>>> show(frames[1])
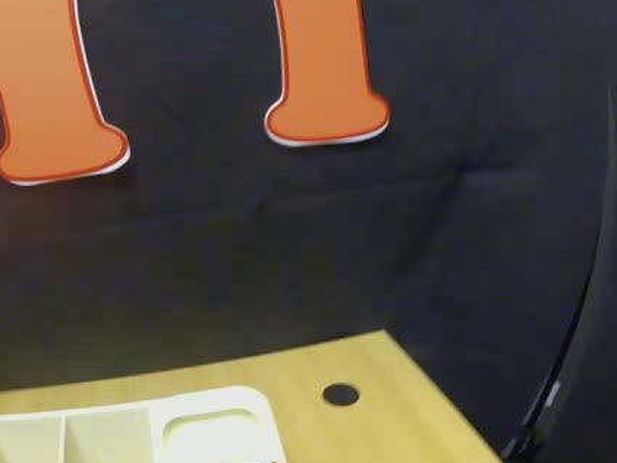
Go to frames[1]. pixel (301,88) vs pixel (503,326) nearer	pixel (301,88)
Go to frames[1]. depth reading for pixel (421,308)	29.0 inches
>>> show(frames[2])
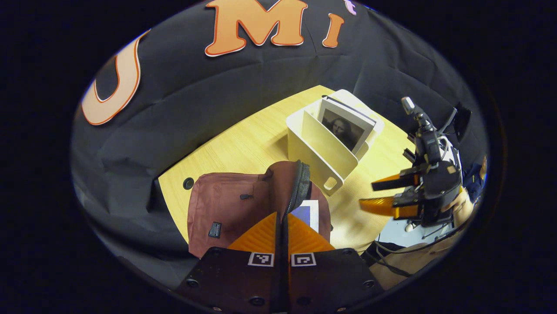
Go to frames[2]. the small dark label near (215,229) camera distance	10.5 inches
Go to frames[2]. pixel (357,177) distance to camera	17.2 inches
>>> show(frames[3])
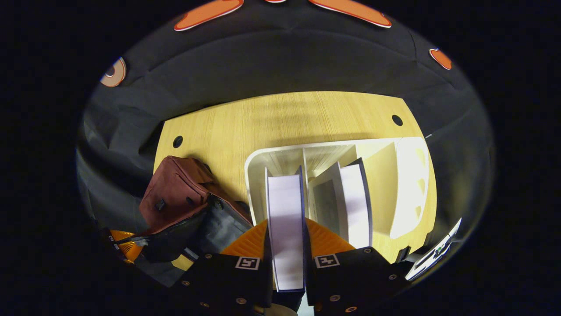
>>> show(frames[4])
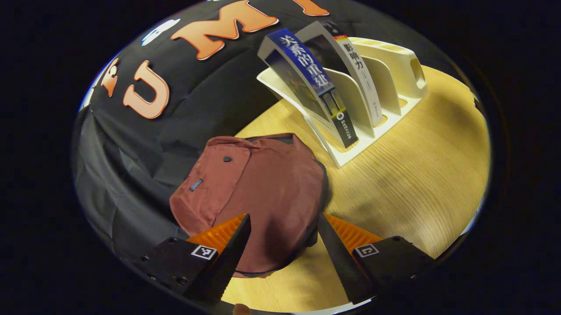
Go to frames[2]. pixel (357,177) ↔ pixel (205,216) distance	19.5 inches
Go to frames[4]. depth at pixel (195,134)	22.2 inches
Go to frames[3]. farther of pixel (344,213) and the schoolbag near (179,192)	the schoolbag near (179,192)
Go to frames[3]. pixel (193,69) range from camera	8.5 inches
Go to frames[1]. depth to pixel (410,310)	28.9 inches
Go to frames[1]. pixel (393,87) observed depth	22.2 inches
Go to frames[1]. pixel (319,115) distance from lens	21.3 inches
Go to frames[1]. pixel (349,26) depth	20.2 inches
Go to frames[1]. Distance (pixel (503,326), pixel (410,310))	9.1 inches
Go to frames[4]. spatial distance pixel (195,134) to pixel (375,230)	28.4 inches
